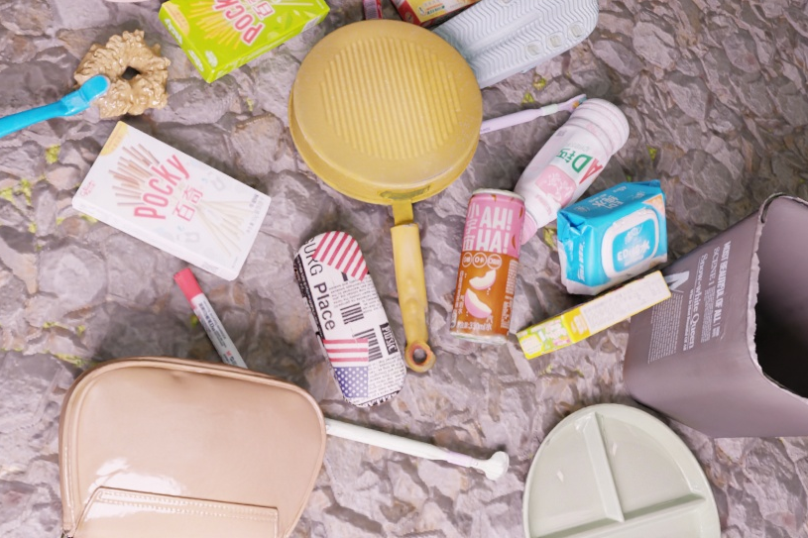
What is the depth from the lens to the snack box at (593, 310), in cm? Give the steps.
Edge pixels: (521, 348), (666, 284)
Physical span parallel to the image plane ~ 16.1 cm
Span in the image = sqrt((666 - 521)**2 + (348 - 284)**2) = 158 px
Focal length ~ 910 px
Depth = focal length * physical span / span in the image = 910 * 16.1 / 158 = 92.7 cm
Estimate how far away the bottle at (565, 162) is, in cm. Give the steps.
Edge pixels: (625, 117), (520, 241)
Physical span parallel to the image plane ~ 17.7 cm
Span in the image = sqrt((625 - 520)**2 + (241 - 117)**2) = 162 px
Depth = focal length * physical span / span in the image = 910 * 17.7 / 162 = 99.4 cm
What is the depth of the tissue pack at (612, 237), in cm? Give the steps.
Edge pixels: (609, 187), (609, 288)
Physical span parallel to the image plane ~ 10.7 cm
Span in the image = 288 - 187 = 101 px
Depth = focal length * physical span / span in the image = 910 * 10.7 / 101 = 96.4 cm
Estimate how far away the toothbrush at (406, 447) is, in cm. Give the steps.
Edge pixels: (326, 433), (508, 468)
Physical span parallel to the image plane ~ 17.0 cm
Span in the image = sqrt((508 - 326)**2 + (468 - 433)**2) = 185 px
Depth = focal length * physical span / span in the image = 910 * 17.0 / 185 = 83.6 cm
